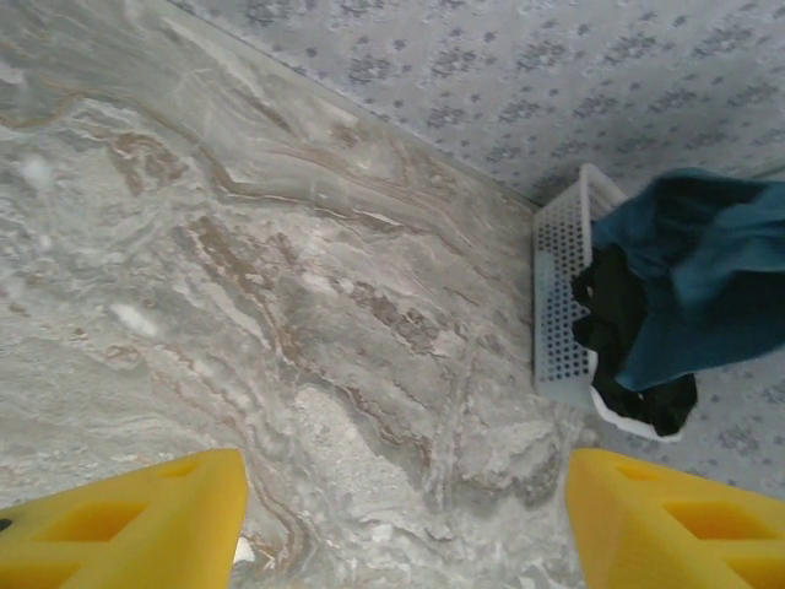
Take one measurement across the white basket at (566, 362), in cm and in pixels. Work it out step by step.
Physical span ≈ 31.6 cm
Edges: (549, 398), (587, 164)
Apparent span = √((587 − 549)² + (398 − 164)²) = 237 px
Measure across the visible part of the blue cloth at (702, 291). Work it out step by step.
Physical span ≈ 20.5 cm
Edges: (680, 169), (716, 366)
Apparent span = √((716 − 680)² + (366 − 169)²) = 200 px
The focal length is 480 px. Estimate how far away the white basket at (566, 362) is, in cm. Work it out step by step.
Distance = focal length × physical span / apparent span = 480 × 31.6 / 237 = 64.0 cm
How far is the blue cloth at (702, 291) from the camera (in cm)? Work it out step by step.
Distance = focal length × physical span / apparent span = 480 × 20.5 / 200 = 49.2 cm
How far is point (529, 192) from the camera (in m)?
0.730
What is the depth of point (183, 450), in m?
0.328
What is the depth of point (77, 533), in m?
0.068
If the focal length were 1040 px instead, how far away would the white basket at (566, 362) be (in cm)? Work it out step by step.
Distance = focal length × physical span / apparent span = 1040 × 31.6 / 237 = 138.7 cm
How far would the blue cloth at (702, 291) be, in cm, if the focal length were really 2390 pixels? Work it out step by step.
Distance = focal length × physical span / apparent span = 2390 × 20.5 / 200 = 245.0 cm
